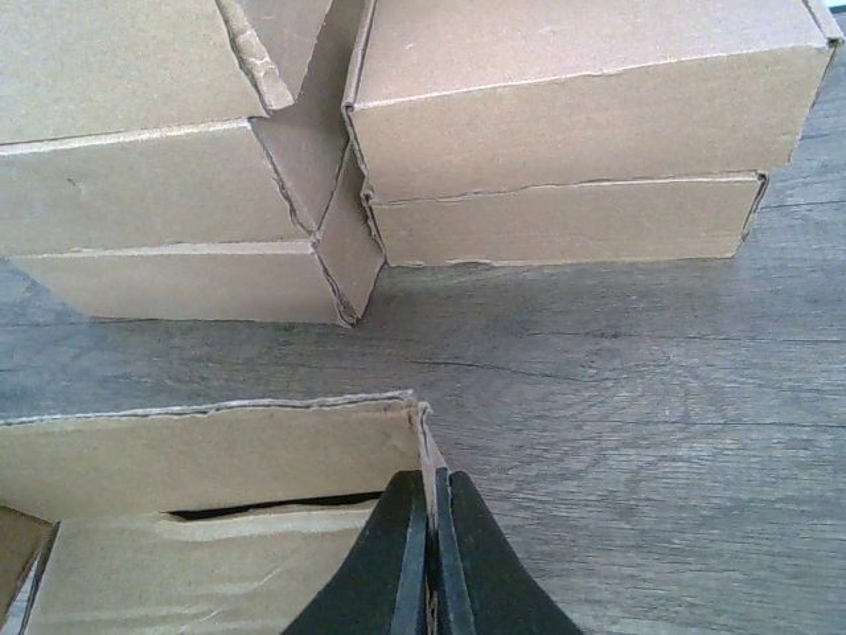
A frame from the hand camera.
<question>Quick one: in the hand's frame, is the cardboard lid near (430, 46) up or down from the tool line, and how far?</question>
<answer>Up by 8.4 centimeters.</answer>
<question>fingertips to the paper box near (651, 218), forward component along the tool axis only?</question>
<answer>Approximately 16.9 centimeters.</answer>
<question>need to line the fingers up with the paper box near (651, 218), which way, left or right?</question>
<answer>Right.</answer>
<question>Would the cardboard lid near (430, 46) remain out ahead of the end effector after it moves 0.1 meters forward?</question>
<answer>Yes.</answer>
